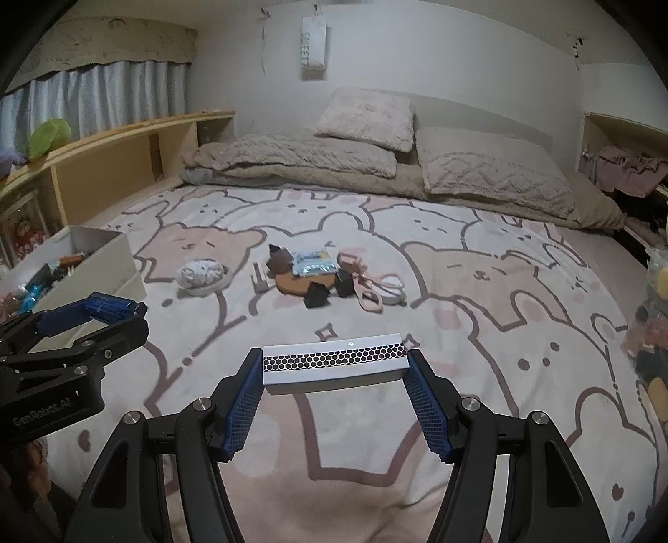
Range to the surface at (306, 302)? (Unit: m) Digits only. 0.350
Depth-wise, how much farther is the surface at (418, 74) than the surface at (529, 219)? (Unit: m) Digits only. 0.133
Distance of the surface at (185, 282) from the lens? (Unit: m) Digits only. 0.349
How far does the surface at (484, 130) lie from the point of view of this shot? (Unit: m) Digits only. 0.927
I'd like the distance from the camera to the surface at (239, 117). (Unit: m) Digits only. 1.096
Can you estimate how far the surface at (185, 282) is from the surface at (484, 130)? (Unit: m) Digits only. 1.344
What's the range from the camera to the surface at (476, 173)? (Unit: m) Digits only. 0.727
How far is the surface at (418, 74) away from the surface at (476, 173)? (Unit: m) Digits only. 0.612
